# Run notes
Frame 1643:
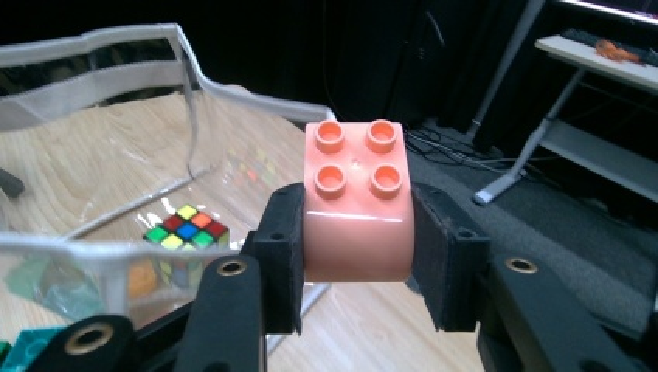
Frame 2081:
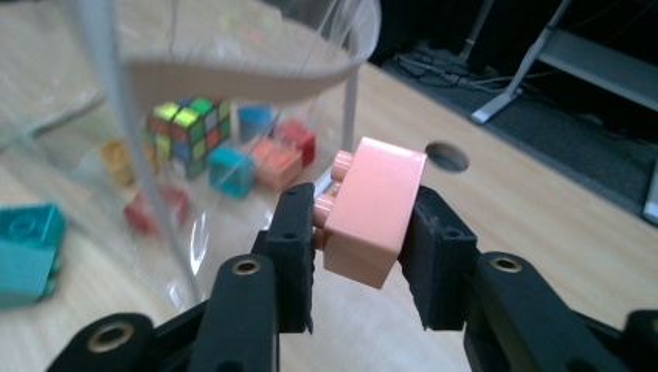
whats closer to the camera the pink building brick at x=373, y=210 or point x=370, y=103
the pink building brick at x=373, y=210
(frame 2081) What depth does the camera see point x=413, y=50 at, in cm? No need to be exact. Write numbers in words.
two hundred two centimetres
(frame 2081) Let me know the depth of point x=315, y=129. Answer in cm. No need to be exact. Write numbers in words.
thirty-seven centimetres
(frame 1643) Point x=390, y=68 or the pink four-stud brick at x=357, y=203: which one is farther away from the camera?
point x=390, y=68
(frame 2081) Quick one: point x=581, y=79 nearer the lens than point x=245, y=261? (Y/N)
N
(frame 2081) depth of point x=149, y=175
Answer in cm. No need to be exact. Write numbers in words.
twelve centimetres
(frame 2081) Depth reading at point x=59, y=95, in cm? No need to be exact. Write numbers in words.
thirty-four centimetres
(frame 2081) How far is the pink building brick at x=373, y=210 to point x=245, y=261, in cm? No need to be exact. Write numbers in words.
four centimetres
